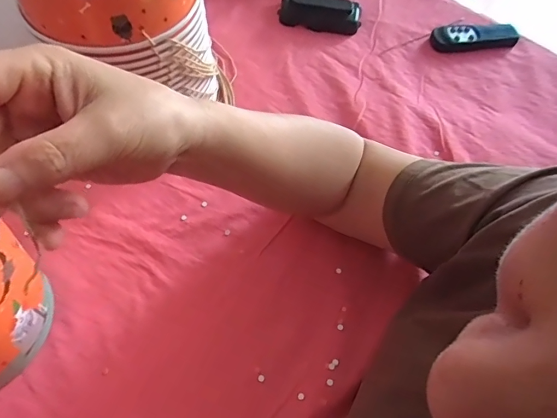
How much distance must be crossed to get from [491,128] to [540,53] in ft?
0.620

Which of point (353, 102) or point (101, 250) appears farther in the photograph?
point (353, 102)

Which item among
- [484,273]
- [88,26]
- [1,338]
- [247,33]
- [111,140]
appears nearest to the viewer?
[111,140]

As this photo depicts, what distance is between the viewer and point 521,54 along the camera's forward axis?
22.79 inches

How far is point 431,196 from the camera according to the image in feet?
1.035

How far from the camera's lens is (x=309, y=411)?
1.122 feet

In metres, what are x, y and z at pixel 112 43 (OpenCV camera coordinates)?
(-0.135, -0.135, 0.348)

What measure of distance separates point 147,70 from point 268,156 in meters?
0.161

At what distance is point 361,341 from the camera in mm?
368

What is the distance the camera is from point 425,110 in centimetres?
50.4

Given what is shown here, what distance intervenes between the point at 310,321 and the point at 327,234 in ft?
0.280

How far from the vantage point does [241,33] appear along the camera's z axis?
55.9 cm

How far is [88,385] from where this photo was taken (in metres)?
0.347

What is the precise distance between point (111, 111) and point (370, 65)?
42.8 cm

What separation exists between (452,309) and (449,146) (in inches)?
9.82

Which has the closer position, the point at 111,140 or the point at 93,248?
the point at 111,140

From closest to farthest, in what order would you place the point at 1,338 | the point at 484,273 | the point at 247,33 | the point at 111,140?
the point at 111,140
the point at 484,273
the point at 1,338
the point at 247,33

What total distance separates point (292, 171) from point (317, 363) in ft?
0.543

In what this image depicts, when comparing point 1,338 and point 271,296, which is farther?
point 271,296

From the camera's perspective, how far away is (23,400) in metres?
0.342

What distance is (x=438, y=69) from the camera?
552mm

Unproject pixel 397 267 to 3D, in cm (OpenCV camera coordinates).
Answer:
(10.8, 5.3, 38.8)

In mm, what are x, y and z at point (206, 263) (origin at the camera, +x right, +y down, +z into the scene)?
(-69, 52, 406)
